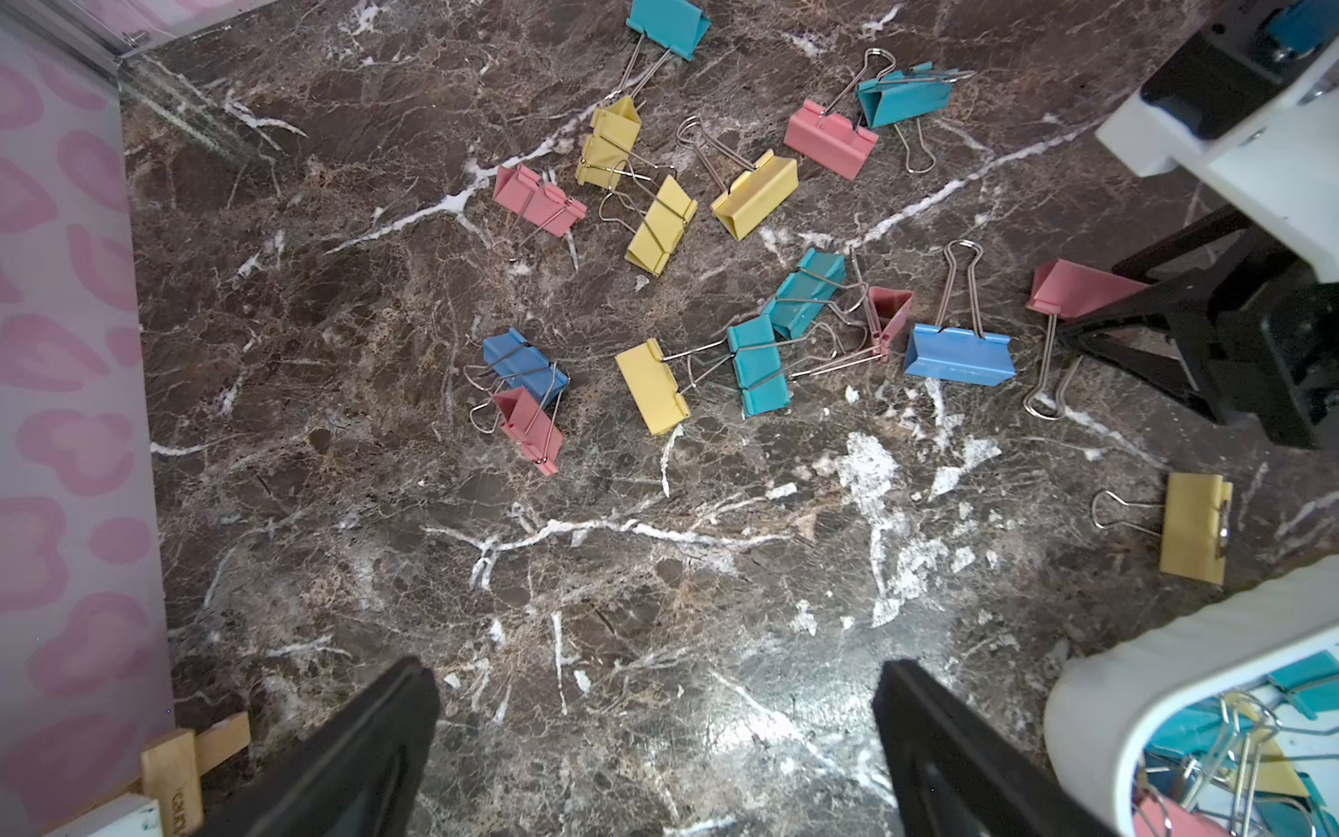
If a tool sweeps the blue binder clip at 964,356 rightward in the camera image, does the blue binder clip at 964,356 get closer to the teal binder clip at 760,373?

no

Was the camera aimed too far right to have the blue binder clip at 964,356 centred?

no

